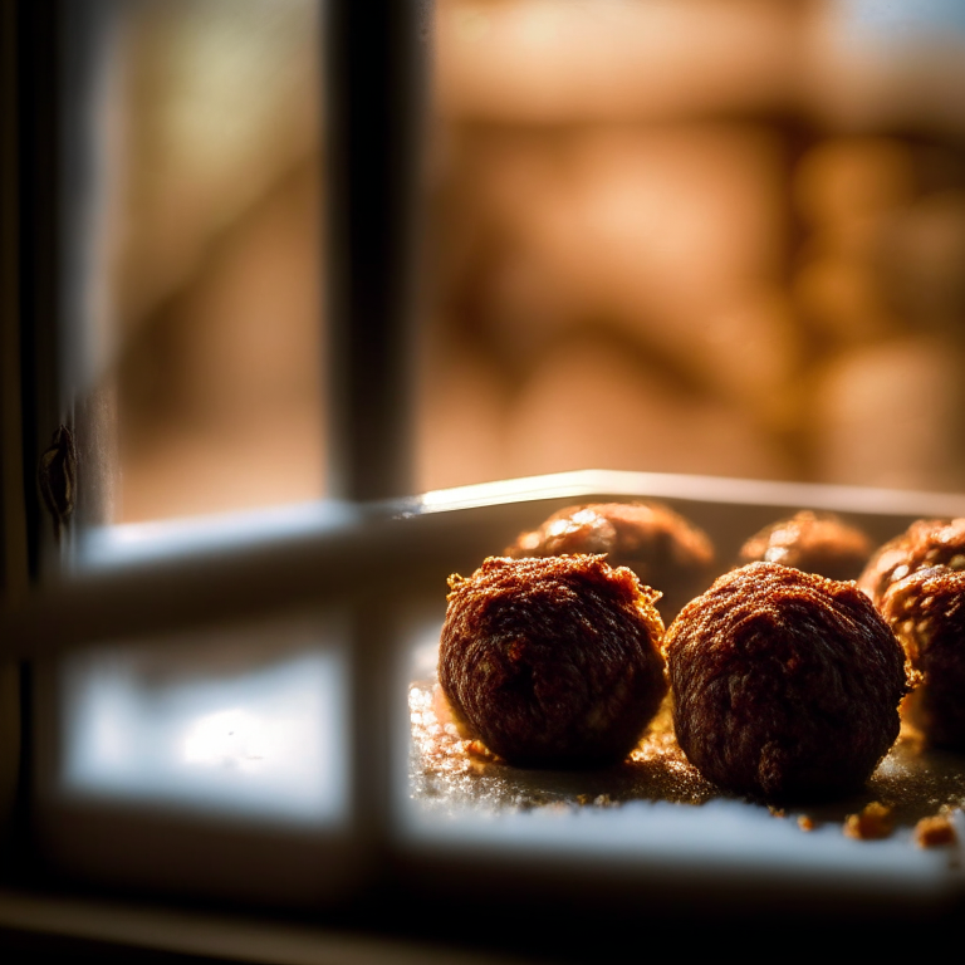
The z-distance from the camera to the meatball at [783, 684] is 24.8 centimeters.
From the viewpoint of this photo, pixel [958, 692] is 27.1 centimeters away.
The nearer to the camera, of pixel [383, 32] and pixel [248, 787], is pixel [248, 787].
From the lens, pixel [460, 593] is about 28.0 centimeters away.
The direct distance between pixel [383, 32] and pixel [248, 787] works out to 16.7 centimeters.
